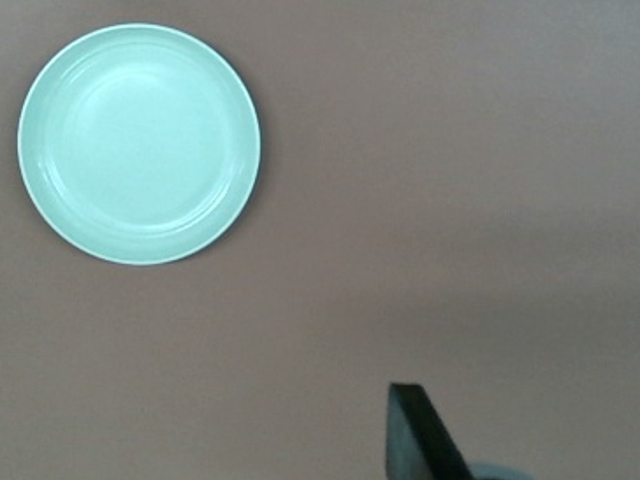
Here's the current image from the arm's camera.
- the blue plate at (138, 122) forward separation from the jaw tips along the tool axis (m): 0.415
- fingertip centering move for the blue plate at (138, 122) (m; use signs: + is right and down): (-0.069, -0.036)
